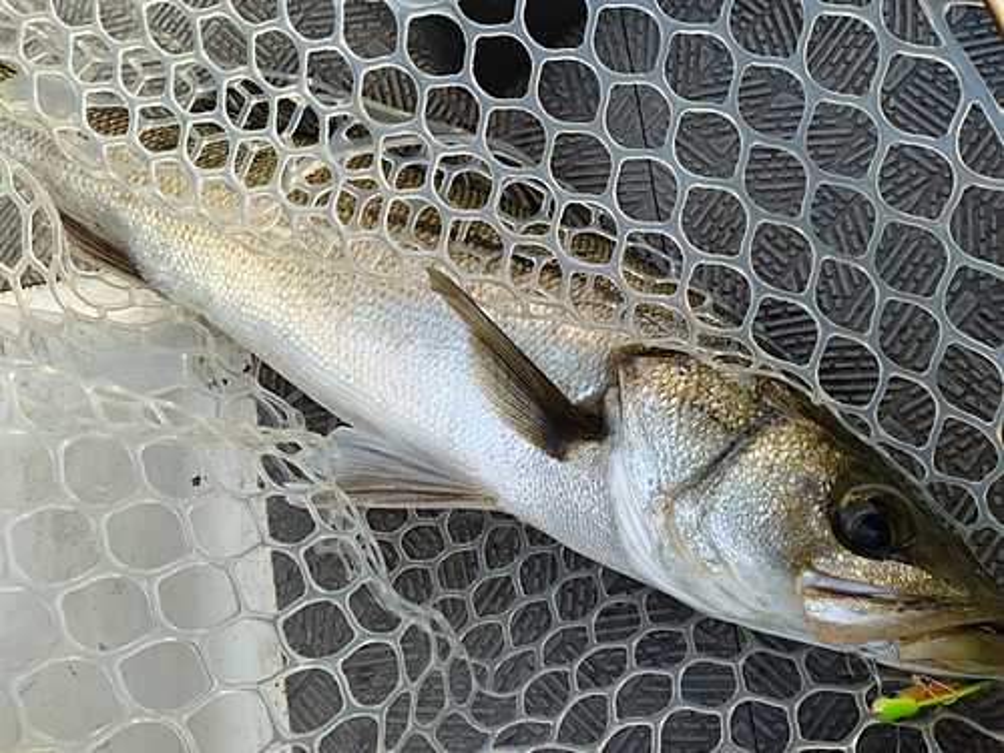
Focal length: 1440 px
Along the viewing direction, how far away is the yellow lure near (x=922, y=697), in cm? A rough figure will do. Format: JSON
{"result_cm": 53}
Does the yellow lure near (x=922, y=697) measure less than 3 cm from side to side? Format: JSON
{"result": true}
